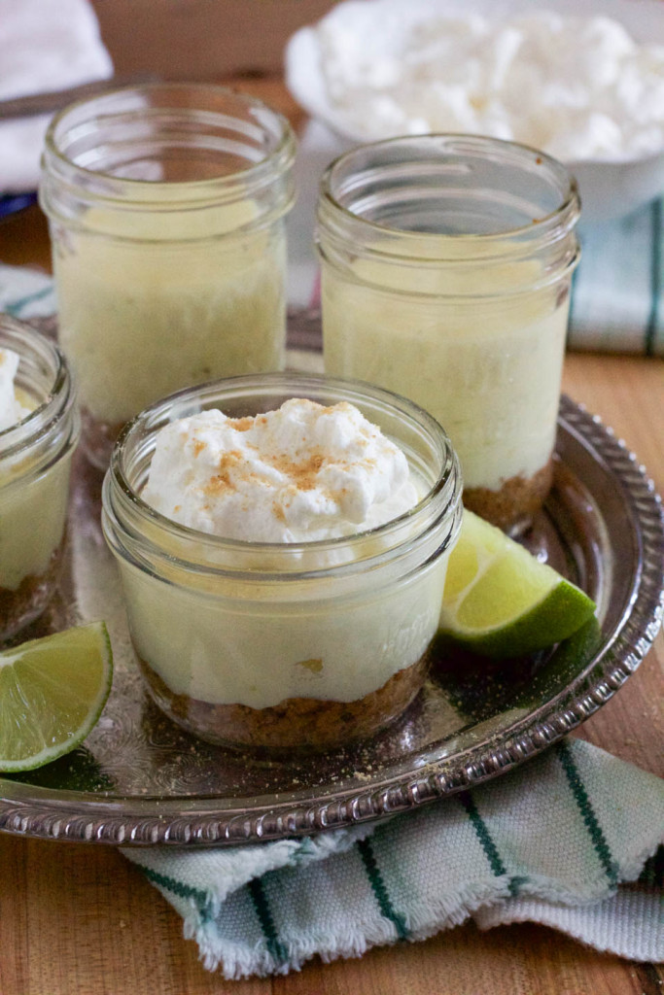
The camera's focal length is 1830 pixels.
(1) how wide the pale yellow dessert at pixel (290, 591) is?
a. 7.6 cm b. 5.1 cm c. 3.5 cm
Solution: a
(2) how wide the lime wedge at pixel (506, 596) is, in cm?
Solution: 3.3 cm
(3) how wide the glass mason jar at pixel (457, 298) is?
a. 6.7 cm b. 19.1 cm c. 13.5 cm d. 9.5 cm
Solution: a
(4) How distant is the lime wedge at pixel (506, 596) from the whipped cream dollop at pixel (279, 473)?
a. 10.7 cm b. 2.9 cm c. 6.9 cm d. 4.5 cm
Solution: c
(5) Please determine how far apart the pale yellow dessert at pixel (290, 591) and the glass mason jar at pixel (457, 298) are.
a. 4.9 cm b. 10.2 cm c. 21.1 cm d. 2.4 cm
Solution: b
